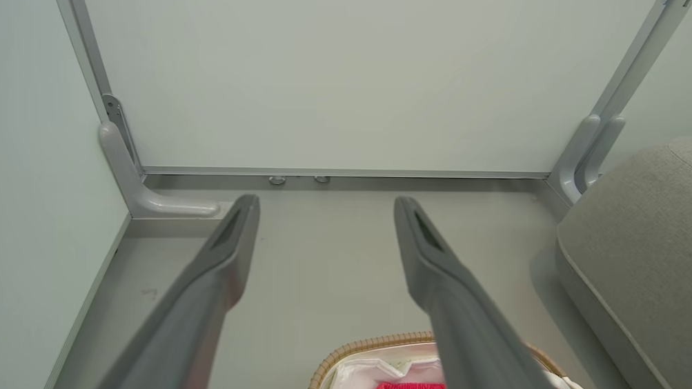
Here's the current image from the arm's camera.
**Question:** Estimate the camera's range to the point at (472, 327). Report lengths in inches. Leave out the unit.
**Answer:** 3

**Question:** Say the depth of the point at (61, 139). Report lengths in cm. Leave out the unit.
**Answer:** 37

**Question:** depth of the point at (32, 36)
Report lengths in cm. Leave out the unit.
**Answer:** 31

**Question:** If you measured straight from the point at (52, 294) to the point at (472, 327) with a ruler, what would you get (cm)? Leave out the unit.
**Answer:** 49

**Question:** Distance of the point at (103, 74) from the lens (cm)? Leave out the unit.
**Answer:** 52

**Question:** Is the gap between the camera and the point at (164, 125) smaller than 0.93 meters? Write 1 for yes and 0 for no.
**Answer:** 1

